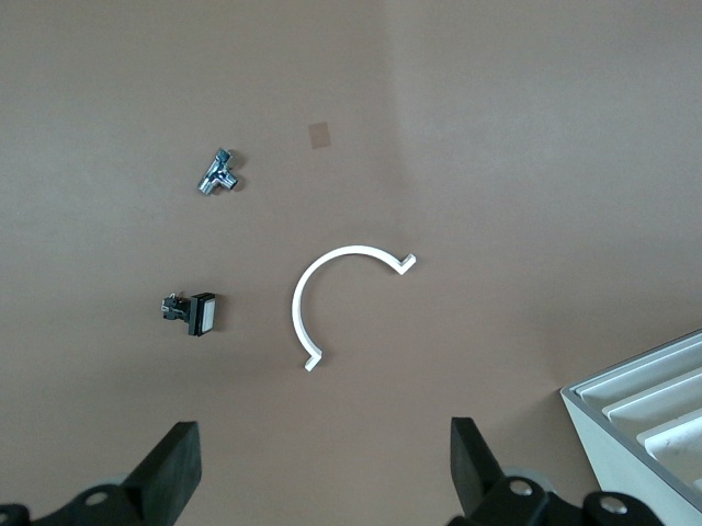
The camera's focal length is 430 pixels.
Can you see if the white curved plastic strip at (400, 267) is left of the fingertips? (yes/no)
no
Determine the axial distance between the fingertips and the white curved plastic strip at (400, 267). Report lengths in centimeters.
approximately 37 cm
